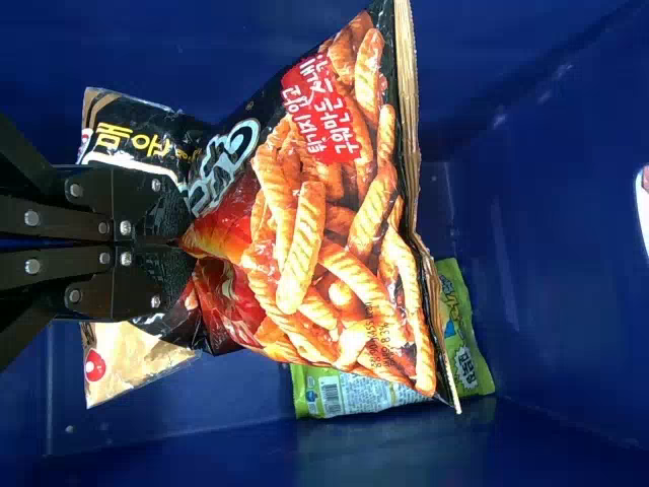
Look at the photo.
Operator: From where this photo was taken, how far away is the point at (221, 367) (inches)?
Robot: 10.9
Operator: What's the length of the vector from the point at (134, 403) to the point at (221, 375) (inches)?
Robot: 2.4
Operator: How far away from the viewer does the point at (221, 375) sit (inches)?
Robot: 10.9
